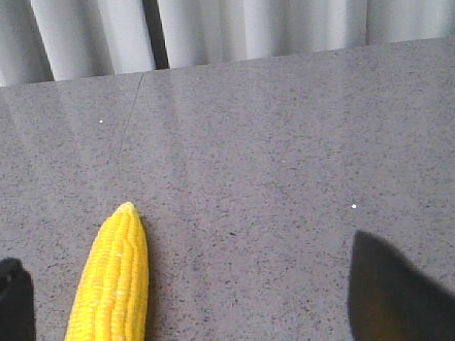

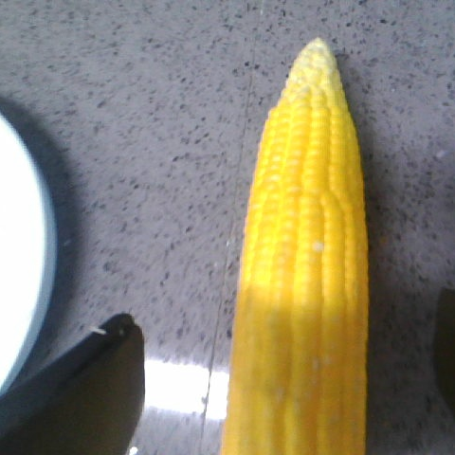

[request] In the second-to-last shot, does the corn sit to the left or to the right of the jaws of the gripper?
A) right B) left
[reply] B) left
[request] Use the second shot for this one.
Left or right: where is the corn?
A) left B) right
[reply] B) right
